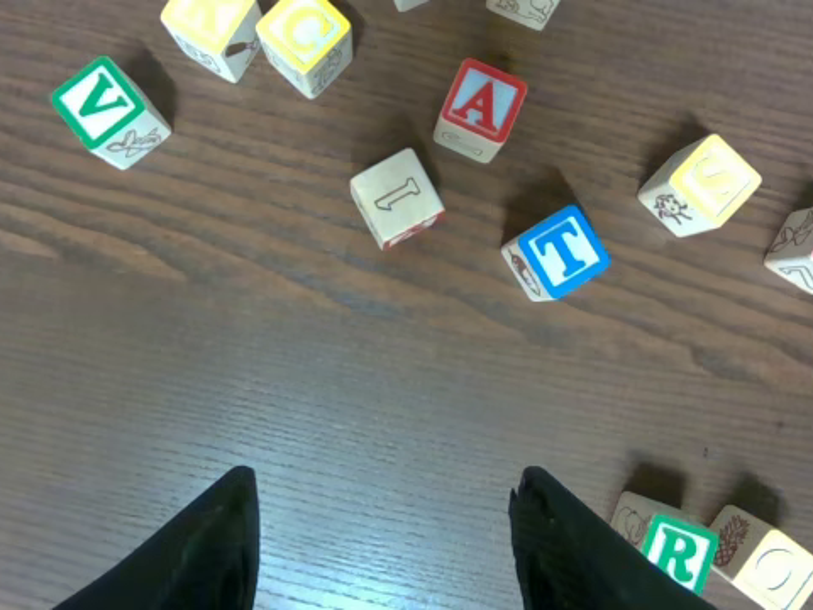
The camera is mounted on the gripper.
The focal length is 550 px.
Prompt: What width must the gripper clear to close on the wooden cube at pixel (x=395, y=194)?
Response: Approximately 3.1 cm

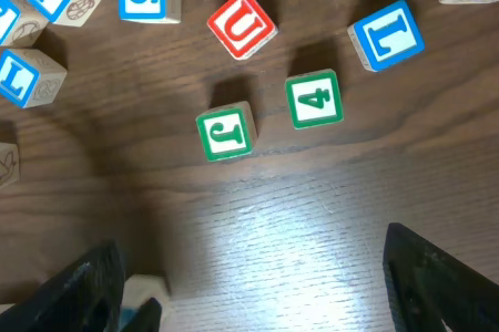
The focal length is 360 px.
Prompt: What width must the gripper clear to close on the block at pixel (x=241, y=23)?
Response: Approximately 3.1 cm

